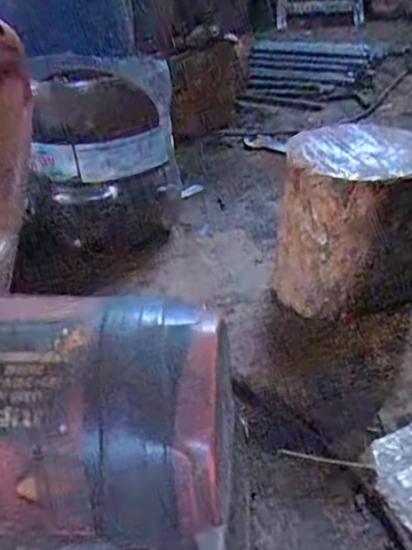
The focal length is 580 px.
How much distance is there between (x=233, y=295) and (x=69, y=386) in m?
0.612

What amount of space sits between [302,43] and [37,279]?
1324 millimetres

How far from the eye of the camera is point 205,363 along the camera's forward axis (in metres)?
0.221

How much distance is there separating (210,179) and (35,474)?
94.7cm

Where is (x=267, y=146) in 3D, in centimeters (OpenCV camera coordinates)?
(13.5, -28.2, 126.6)

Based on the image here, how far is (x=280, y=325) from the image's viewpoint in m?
0.750

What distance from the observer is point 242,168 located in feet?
3.755

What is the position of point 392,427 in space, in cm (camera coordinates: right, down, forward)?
(19.1, 15.7, 58.1)

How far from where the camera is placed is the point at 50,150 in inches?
32.92

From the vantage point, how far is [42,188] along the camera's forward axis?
34.18 inches

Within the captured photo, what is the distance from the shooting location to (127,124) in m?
1.021

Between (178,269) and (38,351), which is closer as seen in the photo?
(38,351)

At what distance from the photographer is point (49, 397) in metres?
0.211

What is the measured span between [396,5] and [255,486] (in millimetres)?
2239

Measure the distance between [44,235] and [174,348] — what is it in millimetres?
739

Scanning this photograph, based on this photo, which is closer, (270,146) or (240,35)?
(270,146)

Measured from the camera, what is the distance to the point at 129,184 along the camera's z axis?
2.895 feet

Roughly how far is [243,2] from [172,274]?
1056 millimetres

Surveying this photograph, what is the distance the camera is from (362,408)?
61.0cm

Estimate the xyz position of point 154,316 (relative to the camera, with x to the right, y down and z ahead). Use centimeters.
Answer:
(-2.1, 1.7, 24.0)

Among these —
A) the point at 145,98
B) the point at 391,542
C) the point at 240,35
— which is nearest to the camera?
the point at 391,542

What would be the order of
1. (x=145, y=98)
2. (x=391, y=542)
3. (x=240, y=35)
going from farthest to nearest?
1. (x=240, y=35)
2. (x=145, y=98)
3. (x=391, y=542)

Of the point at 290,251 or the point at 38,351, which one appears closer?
the point at 38,351
